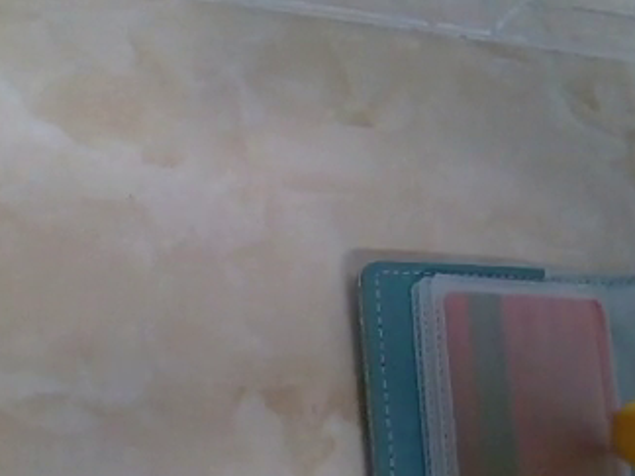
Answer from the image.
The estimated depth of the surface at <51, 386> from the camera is 144 mm.
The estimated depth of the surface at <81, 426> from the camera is 145 mm.
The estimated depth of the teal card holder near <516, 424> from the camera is 191 mm.
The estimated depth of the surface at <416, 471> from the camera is 175 mm.
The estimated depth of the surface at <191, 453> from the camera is 155 mm.
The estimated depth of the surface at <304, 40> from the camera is 203 mm.
